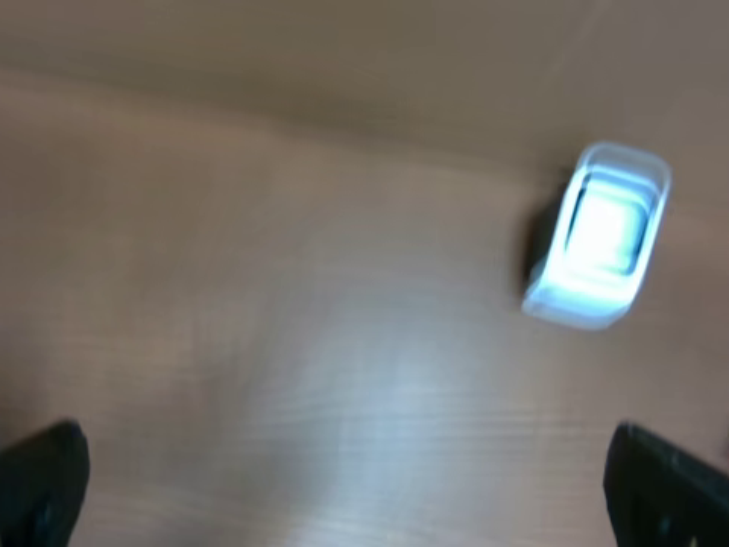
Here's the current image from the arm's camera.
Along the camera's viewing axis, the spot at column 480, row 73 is 46 cm out.
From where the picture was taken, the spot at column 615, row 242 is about 46 cm away.
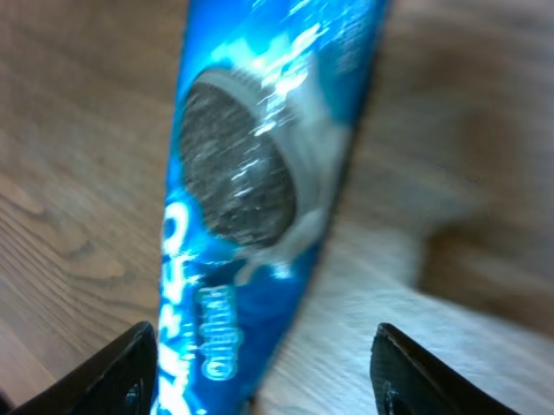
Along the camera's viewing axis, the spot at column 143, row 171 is 16 cm out.
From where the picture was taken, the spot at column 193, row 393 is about 12 cm away.
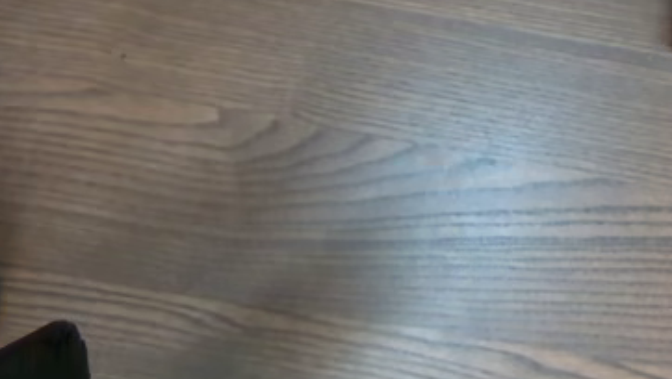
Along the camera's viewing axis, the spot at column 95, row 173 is 41 cm out.
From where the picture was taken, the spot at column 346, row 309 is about 40 cm away.
